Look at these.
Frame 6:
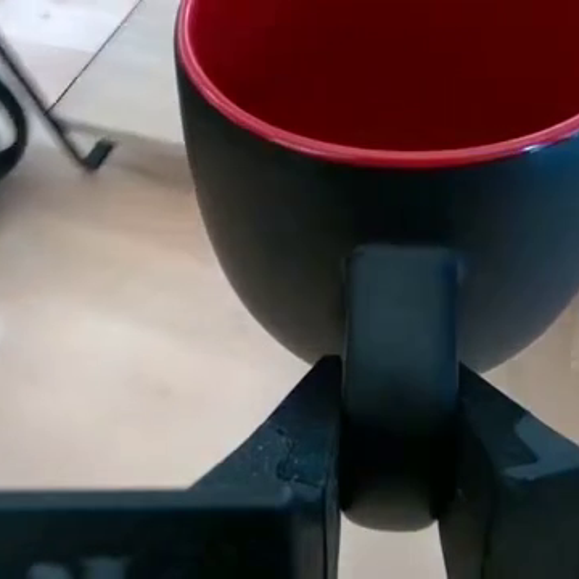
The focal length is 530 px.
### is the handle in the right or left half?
right

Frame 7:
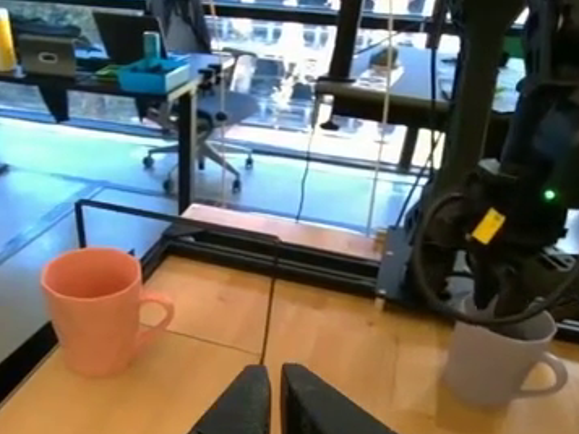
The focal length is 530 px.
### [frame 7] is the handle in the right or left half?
right

